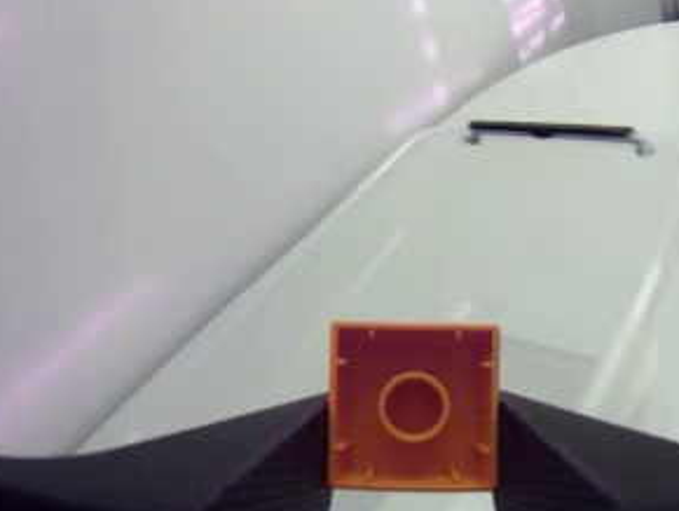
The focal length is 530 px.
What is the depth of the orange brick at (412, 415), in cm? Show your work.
True size ≈ 3.1 cm
Edge pixels: (411, 488), (414, 324)
Size in pixels = √((414 - 411)² + (488 - 324)²) = 164 px
Depth = focal length · true size / size in pixels = 530 · 3.1 / 164 = 10.0 cm
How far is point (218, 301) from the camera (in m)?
0.599
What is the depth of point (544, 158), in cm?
29.9
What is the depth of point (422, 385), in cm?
9.7
